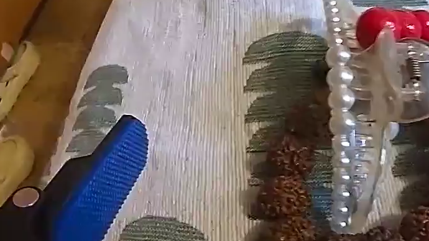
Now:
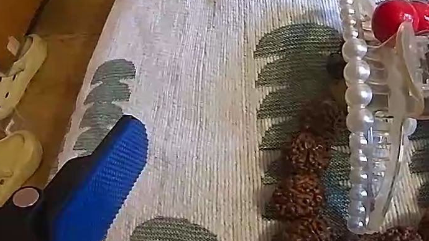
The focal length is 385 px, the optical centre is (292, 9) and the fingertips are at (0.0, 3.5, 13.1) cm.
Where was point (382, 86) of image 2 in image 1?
[365, 92]
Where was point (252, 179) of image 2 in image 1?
[239, 180]
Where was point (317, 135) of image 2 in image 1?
[301, 138]
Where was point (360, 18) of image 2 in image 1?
[345, 26]
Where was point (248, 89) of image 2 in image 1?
[236, 94]
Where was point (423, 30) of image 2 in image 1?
[405, 38]
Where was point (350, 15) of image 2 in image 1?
[335, 23]
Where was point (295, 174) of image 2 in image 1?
[280, 175]
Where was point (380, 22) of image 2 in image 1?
[364, 30]
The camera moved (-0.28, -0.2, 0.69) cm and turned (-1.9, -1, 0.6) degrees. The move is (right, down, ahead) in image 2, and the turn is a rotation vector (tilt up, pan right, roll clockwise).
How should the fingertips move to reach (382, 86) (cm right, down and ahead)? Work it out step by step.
In image 1: (365, 92)
Lens distortion: too large to triangulate
Depth by eye ≈ 13.4 cm
Right of the camera = (x - centre x) × depth / focal length = (382 - 292) × 13.4 / 385 = 3.1 cm
Down from the camera = (y - centre y) × depth / focal length = (86 - 9) × 13.4 / 385 = 2.7 cm
Offset = (right, down, depth) - fingertips = (3.1, 2.7, 13.4) - (0.0, 3.5, 13.1) = (3.1, -0.8, 0.3) cm
Between the fingers? maybe
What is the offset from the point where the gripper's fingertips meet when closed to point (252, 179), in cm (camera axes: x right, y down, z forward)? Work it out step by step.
In image 1: (239, 180)
Lens distortion: too large to triangulate
Depth by eye ≈ 14.8 cm
Right of the camera ≈ -1.7 cm
Down from the camera ≈ 7.0 cm
Offset = (right, down, depth) - fingertips = (-1.7, 7.0, 14.8) - (0.0, 3.5, 13.1) = (-1.7, 3.5, 1.7) cm
Between the fingers? no
